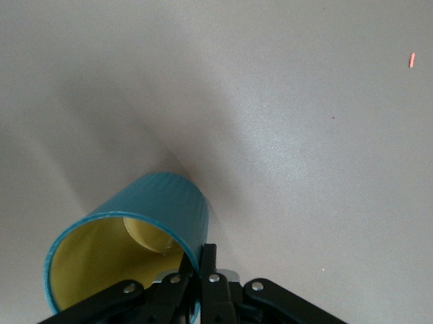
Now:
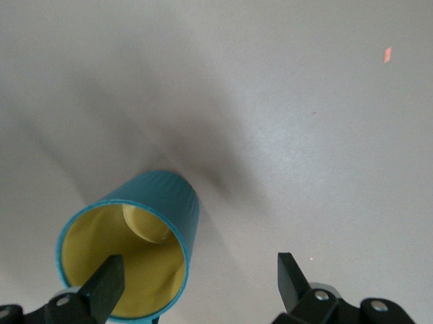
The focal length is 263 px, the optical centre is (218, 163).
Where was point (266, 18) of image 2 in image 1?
[288, 15]
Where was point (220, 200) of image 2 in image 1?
[231, 206]
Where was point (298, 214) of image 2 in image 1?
[312, 223]
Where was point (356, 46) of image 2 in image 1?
[380, 48]
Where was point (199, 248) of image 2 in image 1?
hidden
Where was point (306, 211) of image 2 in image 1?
[320, 220]
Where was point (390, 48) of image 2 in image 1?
[414, 53]
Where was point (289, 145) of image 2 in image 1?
[306, 150]
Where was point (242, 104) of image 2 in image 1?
[258, 106]
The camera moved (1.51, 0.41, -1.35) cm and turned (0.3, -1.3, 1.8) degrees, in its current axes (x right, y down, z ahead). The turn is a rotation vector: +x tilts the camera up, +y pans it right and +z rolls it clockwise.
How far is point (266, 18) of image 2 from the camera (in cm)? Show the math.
Same point in image 1: (288, 15)
Lens distortion: small
Corrected for the turn = (288, 15) rotated by (-0.3, 1.3, -1.8) degrees = (290, 14)
Parallax in x = 290 - 266 = 24 px
Pixels from centre = 290 - 218 = 72 px
Depth = (focal length * move right - pixels from centre * move ahead) / parallax = (263 * 1.51 - 72 * (-1.35)) / 24 = (397.13 - (-97.2)) / 24 = 494.33 / 24 = 20.6 cm
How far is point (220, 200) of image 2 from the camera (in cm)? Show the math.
Same point in image 1: (231, 206)
Lens distortion: small
Corrected for the turn = (231, 206) rotated by (-0.3, 1.3, -1.8) degrees = (238, 207)
Parallax in x = 238 - 220 = 18 px
Pixels from centre = 238 - 218 = 20 px
Depth = (focal length * move right - pixels from centre * move ahead) / parallax = (263 * 1.51 - 20 * (-1.35)) / 18 = (397.13 - (-27)) / 18 = 424.13 / 18 = 23.6 cm
